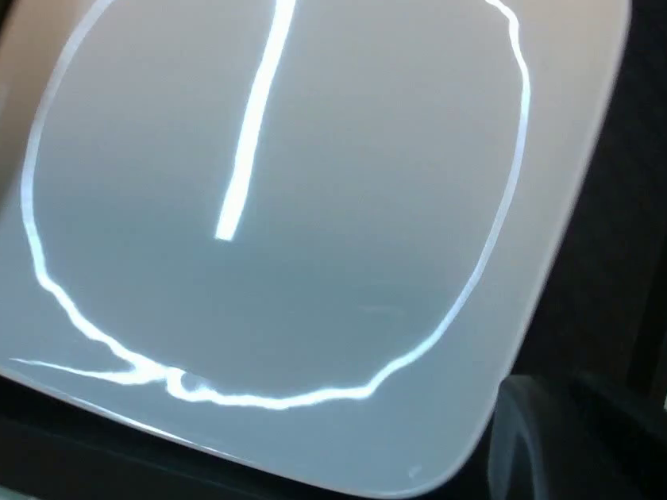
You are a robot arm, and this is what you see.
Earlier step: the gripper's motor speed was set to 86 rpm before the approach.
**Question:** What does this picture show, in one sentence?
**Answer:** A close-up of a glossy, pale grey-white, plate-like object with rounded corners and bright light reflections, set against a dark background.

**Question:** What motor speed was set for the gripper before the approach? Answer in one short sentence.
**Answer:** The motor speed was set to 86 rpm.

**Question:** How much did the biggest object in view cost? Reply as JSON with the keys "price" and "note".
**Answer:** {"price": null, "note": "The price can't be told from the photo."}

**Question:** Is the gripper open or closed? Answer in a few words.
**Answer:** Can't tell from this view.

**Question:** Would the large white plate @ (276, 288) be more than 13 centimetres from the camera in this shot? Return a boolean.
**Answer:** true

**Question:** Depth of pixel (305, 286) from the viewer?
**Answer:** Maybe 29.2 centimetres.

